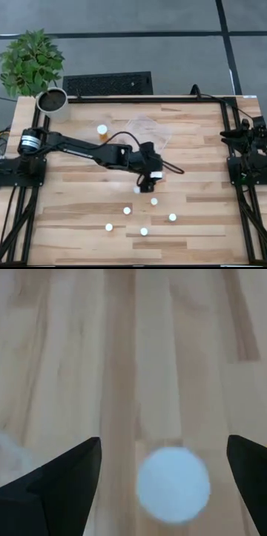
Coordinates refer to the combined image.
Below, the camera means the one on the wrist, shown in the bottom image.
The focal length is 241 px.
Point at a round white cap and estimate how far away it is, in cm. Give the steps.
Position in the image: (174, 484)
Edge pixels: (137, 485), (210, 485)
Span in pixels = 210 - 137 = 73 px
True span ≈ 4.4 cm
Distance from the camera = focal length * true span / span in pixels = 241 * 4.4 / 73 = 14.5 cm
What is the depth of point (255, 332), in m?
0.263
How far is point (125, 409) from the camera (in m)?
0.241
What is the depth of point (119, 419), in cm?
23.7
